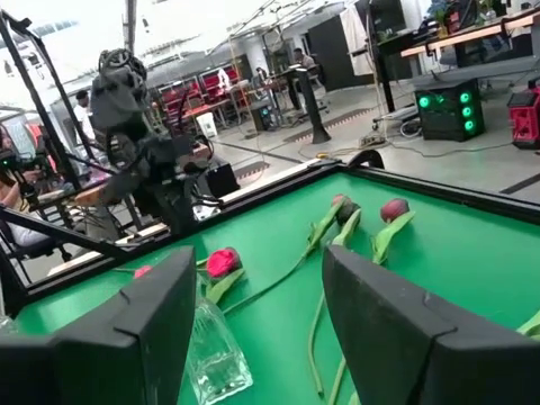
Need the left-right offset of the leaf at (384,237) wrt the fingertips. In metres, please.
right: 0.190 m
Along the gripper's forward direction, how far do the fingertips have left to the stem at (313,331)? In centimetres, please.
~20.4 cm
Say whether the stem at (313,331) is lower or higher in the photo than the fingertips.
lower
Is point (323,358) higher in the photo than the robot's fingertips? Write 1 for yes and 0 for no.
0
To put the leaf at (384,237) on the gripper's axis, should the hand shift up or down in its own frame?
down
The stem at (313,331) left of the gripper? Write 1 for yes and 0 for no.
0
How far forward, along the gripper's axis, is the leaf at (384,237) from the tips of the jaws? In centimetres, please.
~31.6 cm
